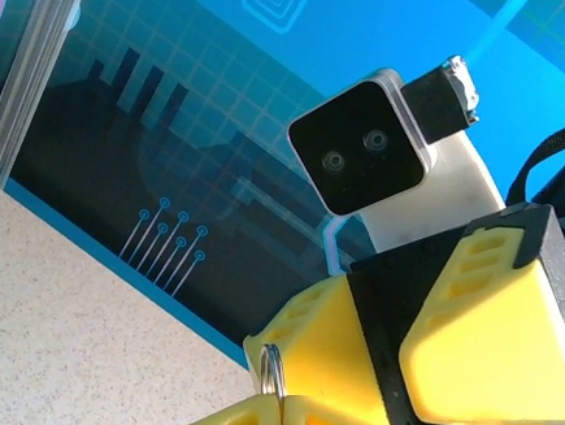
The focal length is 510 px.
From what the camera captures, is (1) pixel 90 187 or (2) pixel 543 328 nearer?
(2) pixel 543 328

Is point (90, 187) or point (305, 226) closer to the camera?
point (305, 226)

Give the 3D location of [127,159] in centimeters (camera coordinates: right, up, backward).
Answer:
(-23.9, 8.2, -78.3)

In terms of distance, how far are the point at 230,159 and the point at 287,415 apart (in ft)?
2.219

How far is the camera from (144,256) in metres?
0.833

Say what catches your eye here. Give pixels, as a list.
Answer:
- small silver ring [273,372]

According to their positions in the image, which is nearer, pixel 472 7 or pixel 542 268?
pixel 542 268

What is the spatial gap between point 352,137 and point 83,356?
574mm

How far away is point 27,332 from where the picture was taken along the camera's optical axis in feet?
2.026

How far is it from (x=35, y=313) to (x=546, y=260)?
667 mm

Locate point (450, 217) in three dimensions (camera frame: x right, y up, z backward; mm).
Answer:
(62, -2, -189)

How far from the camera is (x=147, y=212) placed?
805 millimetres

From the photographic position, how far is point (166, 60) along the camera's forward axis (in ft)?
2.354

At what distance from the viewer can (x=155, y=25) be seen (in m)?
0.705

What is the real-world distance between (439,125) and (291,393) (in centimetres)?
10.5

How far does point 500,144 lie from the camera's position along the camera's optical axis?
0.647 metres

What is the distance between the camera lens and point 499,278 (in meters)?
0.109

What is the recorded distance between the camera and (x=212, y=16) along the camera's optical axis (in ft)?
2.240
